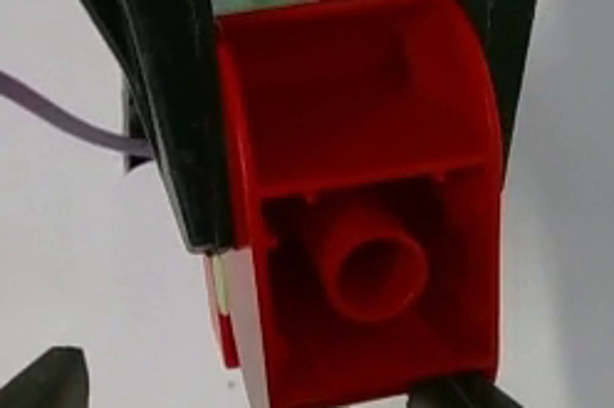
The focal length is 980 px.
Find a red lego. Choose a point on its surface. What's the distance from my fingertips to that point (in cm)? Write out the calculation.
Where the fingertips would meet: at (247, 371), depth ~ 14.9 cm
Red lego: at (355, 293), depth ~ 12.6 cm
Ahead = object depth - fingertip depth = 12.6 - 14.9 = -2.3 cm
Right of the fingertips ~ 1.4 cm
Down from the fingertips ~ -1.3 cm
Distance = sqrt(ahead**2 + right**2 + down**2) = sqrt((-2.3)**2 + 1.4**2 + (-1.3)**2) = 3.0 cm
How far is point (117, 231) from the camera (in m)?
0.462
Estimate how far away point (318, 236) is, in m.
0.124
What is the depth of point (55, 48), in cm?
53.9
